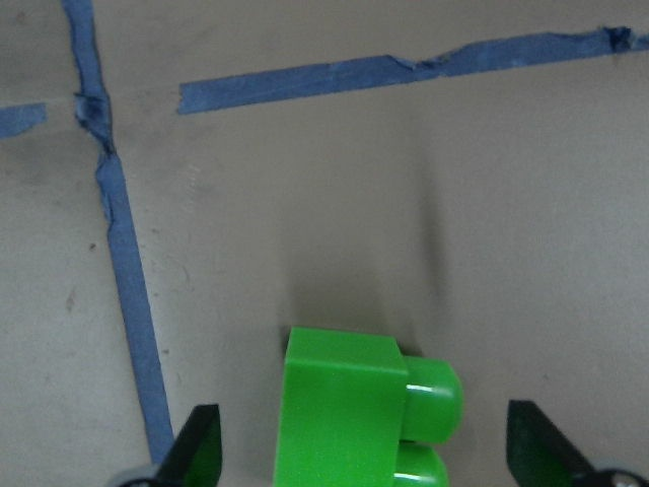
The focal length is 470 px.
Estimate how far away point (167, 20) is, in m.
0.16
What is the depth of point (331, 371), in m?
0.14
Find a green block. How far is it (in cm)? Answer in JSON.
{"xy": [357, 395], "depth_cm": 14.2}
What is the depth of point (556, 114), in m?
0.16
